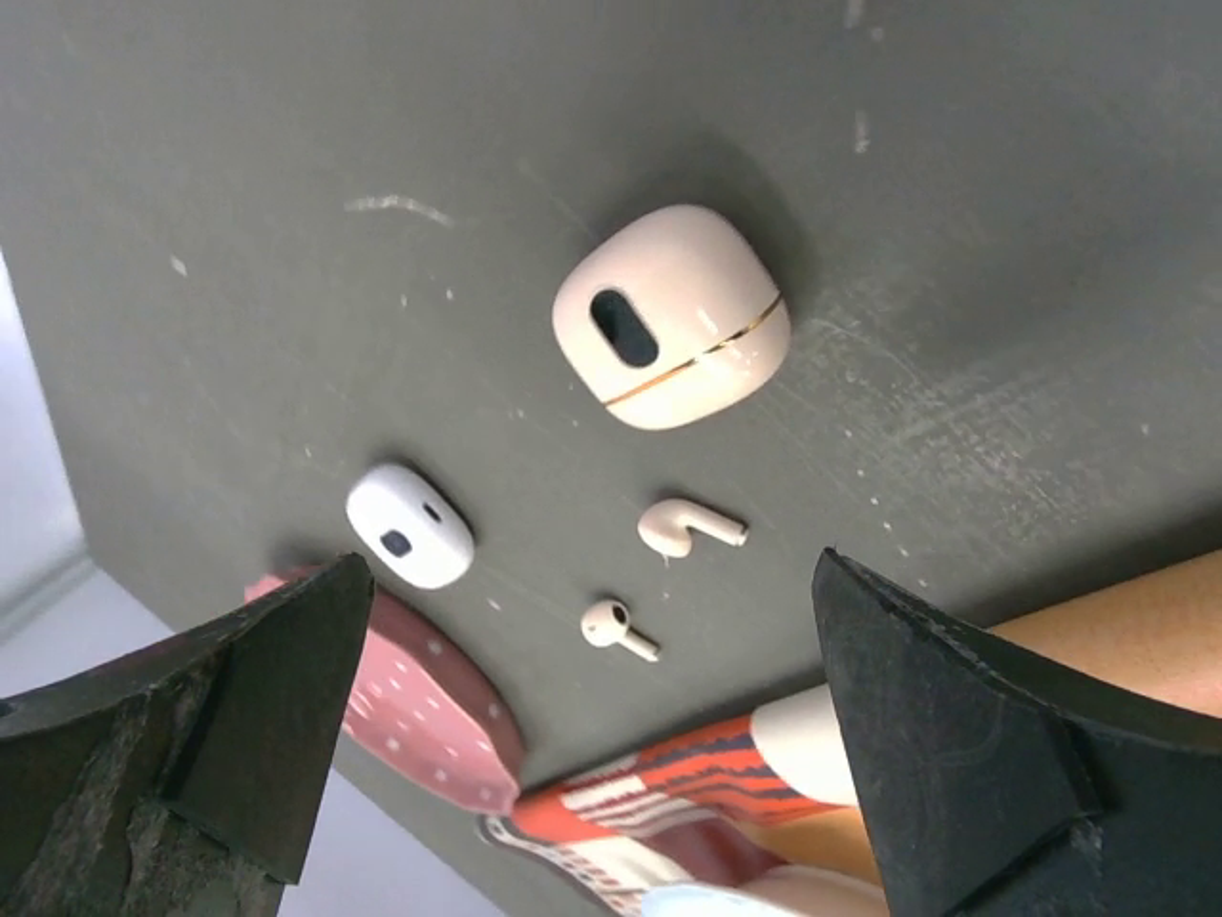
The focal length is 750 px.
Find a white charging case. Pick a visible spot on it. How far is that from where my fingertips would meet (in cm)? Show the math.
Where the fingertips would meet: at (591, 566), depth ≈ 14.9 cm
White charging case: at (401, 516), depth ≈ 27.8 cm
Ahead = object depth − fingertip depth = 27.8 − 14.9 = 12.9 cm
Right of the fingertips ≈ -7.4 cm
Down from the fingertips ≈ -0.1 cm
Total distance = √(ahead² + right² + down²) = √(12.9² + (-7.4)² + (-0.1)²) = 14.9 cm
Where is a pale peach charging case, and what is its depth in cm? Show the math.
Pixel: (673, 316)
Edges: (614, 235), (727, 405)
Apparent size = √((727 − 614)² + (405 − 235)²) = 204 px
Real size ≈ 4.4 cm
Depth = focal length × real size / apparent size = 750 × 4.4 / 204 = 16.2 cm
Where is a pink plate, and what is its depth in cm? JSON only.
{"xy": [426, 711], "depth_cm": 44.0}
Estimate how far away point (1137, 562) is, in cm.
15.9
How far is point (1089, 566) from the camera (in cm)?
16.6
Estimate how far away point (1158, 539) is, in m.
0.15
